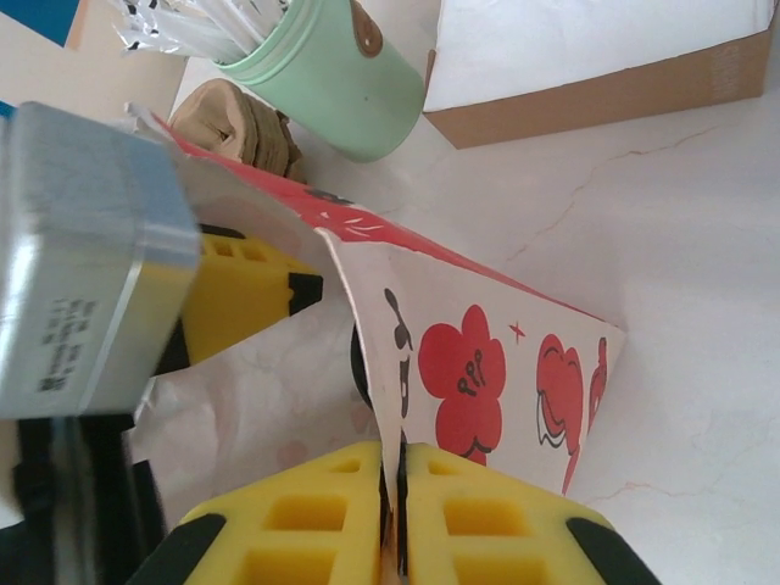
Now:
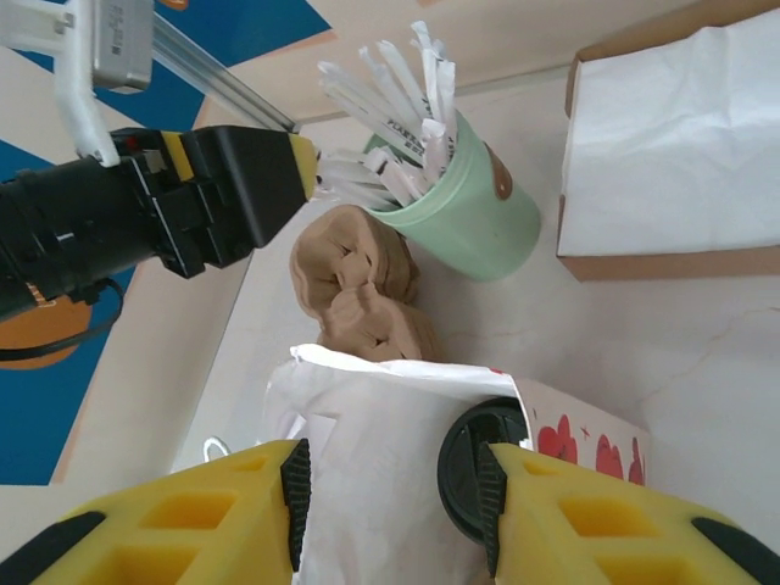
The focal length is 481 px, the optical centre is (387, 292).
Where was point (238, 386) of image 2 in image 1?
hidden
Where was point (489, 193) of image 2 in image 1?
[349, 45]
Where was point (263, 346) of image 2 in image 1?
hidden
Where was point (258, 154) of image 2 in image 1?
moved
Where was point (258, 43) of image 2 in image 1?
out of view
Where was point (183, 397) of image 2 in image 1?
hidden
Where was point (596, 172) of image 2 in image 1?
[467, 24]
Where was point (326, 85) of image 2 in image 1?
out of view
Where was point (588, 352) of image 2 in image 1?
[461, 219]
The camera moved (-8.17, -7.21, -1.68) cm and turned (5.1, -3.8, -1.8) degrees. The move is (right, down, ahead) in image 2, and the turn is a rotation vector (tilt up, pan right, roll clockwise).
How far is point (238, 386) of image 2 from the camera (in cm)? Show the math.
Same point in image 1: hidden, so can't triangulate
Depth by eye ≈ 67.4 cm
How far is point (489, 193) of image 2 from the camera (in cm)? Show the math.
Same point in image 1: (349, 45)
Lens distortion: small
Without the rotation = (349, 45) rotated by (-5.1, 3.8, 1.8) degrees = (389, 97)
Disparity in x = 389 − 489 = -100 px
Pixels from centre = 389 − 387 = 2 px
Depth = (focal length × move right − pixels from centre × move ahead) / disparity = (481 × (-8.17) − 2 × (-1.68)) / (-100) = (-3929.77 − (-3.36)) / (-100) = -3926.41 / (-100) = 39.3 cm
